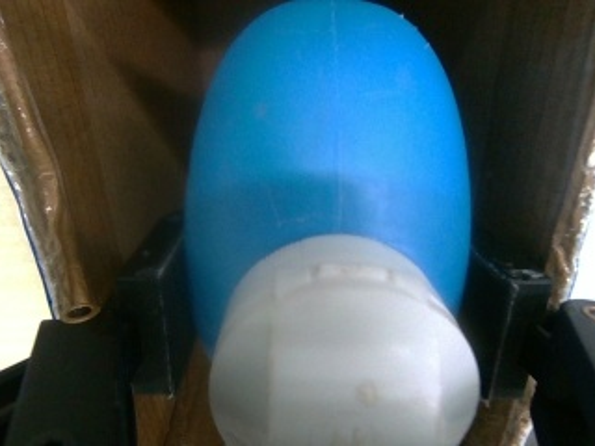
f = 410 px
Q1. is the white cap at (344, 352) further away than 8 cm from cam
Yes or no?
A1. no

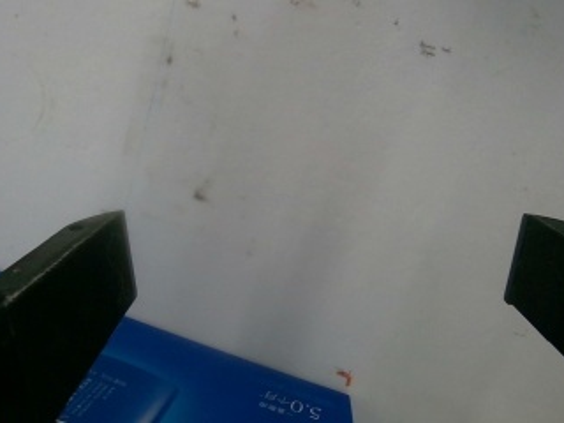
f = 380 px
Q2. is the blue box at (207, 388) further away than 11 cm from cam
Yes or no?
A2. yes

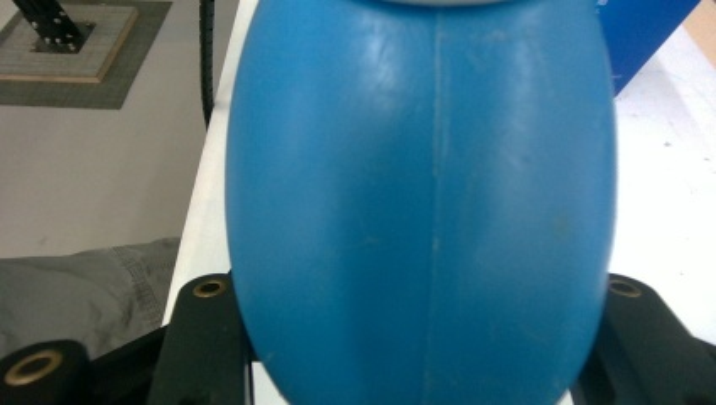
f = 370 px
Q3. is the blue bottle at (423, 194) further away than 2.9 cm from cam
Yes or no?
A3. yes

